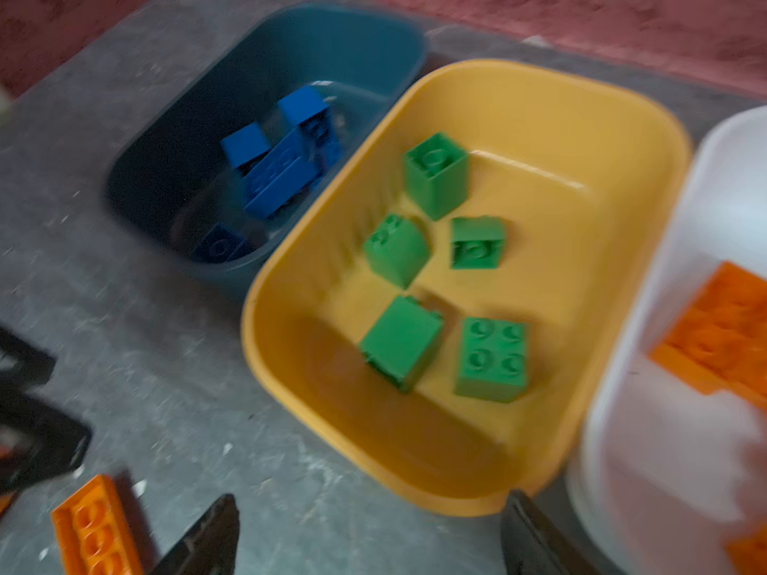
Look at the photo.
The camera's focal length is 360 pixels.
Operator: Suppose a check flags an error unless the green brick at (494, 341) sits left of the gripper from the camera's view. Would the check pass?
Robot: no
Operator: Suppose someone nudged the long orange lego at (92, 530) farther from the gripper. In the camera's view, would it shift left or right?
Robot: left
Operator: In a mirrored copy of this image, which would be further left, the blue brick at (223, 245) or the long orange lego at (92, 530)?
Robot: the blue brick
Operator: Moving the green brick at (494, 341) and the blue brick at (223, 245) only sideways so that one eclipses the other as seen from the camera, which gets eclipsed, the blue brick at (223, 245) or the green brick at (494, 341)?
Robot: the blue brick
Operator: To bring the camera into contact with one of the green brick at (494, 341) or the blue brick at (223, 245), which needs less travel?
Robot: the green brick
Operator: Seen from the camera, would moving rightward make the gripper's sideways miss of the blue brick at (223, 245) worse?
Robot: yes
